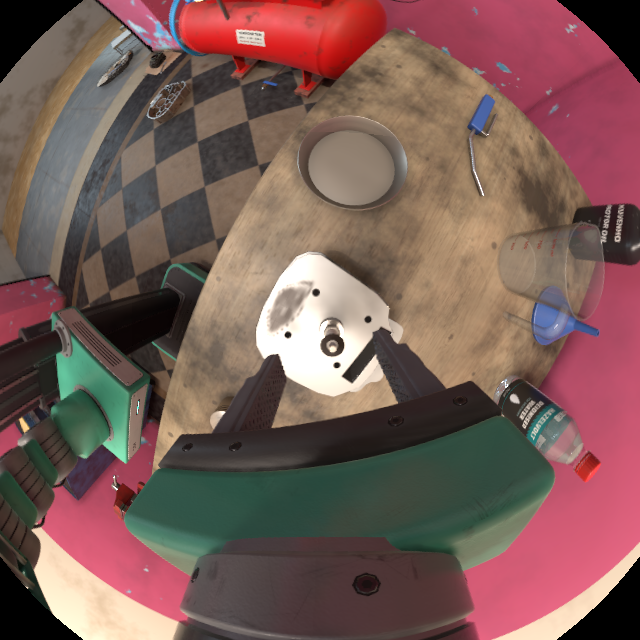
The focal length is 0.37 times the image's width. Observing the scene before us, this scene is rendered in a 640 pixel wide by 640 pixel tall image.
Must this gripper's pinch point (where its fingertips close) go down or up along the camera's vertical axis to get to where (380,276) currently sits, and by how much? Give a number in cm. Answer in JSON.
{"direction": "up", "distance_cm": 8.6}

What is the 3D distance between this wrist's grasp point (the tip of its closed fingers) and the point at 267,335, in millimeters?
99

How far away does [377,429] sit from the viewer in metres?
0.061

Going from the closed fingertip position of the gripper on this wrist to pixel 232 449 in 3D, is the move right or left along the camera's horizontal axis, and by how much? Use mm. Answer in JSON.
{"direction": "left", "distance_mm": 34}

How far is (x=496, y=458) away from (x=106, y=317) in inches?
33.69

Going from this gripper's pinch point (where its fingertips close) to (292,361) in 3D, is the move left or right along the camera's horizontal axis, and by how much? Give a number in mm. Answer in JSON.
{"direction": "left", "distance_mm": 37}

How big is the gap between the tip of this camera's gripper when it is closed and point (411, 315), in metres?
0.185

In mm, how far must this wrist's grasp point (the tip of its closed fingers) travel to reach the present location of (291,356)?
89

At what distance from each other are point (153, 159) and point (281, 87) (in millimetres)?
913

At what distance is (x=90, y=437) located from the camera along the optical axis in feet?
0.989

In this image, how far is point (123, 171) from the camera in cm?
103.7

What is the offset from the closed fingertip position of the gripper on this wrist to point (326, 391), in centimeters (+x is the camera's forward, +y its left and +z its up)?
(8.9, -0.1, -5.5)

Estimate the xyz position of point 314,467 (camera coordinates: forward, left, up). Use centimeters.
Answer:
(5.3, 0.1, -3.7)

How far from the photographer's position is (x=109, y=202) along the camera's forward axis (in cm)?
109.0

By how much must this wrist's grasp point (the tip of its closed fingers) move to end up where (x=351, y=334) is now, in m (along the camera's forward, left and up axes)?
(0.071, -0.027, 0.013)

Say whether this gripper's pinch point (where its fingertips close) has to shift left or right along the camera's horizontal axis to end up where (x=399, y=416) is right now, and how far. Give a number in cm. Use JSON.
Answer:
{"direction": "right", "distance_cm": 1.7}

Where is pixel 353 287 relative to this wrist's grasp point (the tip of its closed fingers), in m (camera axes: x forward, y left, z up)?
(0.059, -0.028, 0.062)

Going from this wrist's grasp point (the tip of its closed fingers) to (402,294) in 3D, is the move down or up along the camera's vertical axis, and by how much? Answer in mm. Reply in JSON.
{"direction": "up", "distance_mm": 63}

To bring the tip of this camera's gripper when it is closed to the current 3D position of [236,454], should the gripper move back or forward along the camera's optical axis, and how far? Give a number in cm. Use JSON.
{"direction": "back", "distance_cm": 12.1}

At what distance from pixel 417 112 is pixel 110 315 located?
2.991 feet
